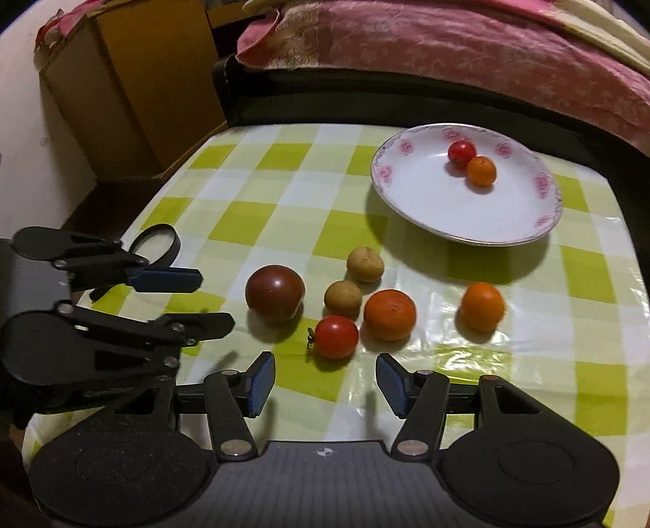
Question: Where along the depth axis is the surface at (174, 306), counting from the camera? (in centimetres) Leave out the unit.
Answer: 24.1

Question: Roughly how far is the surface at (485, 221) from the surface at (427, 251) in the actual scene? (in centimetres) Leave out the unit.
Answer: 6.4

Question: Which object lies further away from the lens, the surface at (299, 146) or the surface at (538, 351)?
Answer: surface at (299, 146)

